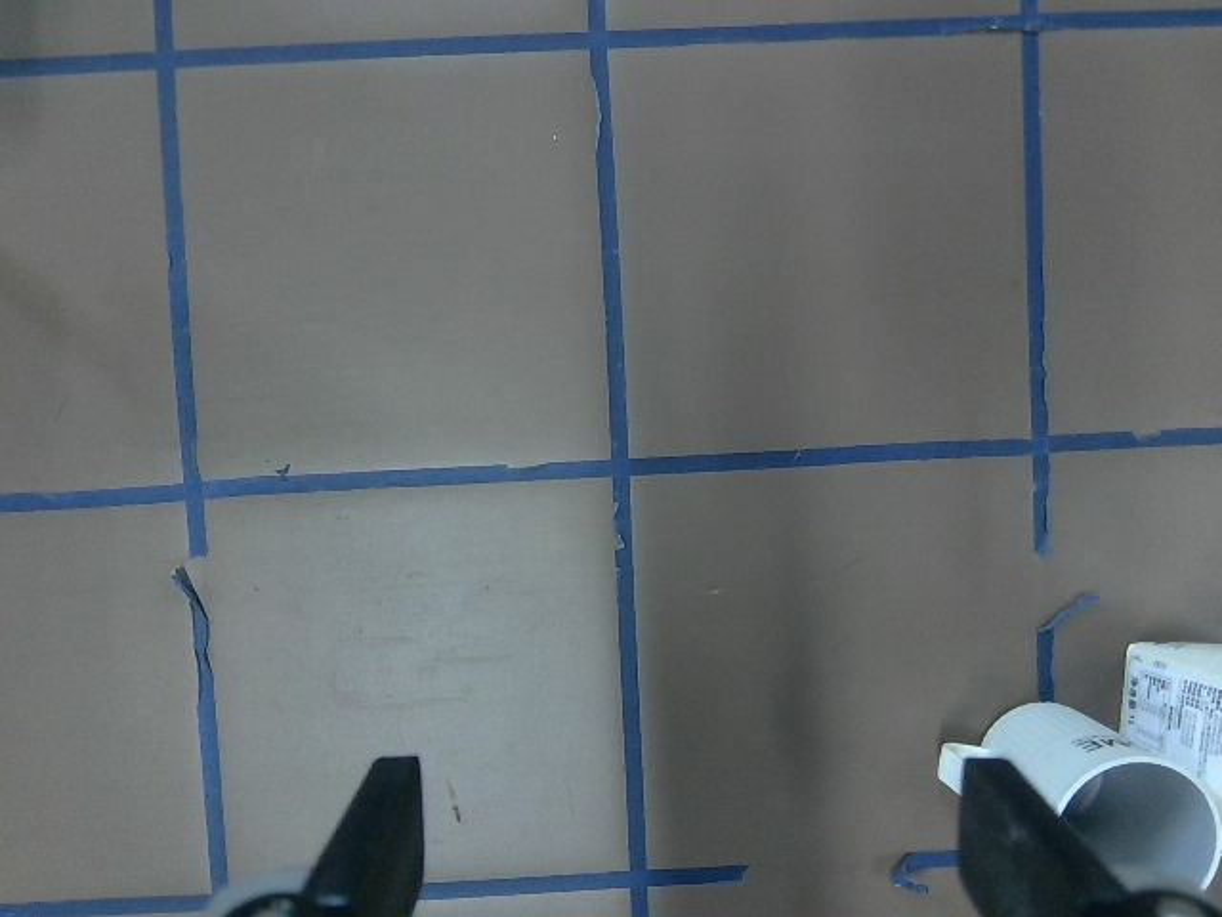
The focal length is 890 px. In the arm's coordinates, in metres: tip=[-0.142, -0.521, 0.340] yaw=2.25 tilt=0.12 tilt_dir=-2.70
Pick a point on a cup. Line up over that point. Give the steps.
Cup: at (1138, 810)
Spot straight below the gripper: (626, 567)
Error right in the picture ≈ 0.270 m
Error up in the picture ≈ -0.131 m
Picture right, in the arm's axes = (cos(yaw), sin(yaw)) = (cos(2.25), sin(2.25)) = (-0.628, 0.778)
Picture up, in the arm's axes = (-sin(yaw), cos(yaw)) = (-0.778, -0.628)
Move = error right × picture right + error up × picture up = 0.270 × (-0.628, 0.778) + (-0.131) × (-0.778, -0.628) = (-0.068, 0.292) m
New position = tip + move = (-0.142, -0.521) + (-0.068, 0.292) = (-0.210, -0.229) m
Length of the move = √((-0.068)² + 0.292²) = 0.300 m
Lined up before moving (within 0.02 m)? 0.300 ≥ 0.02, so no
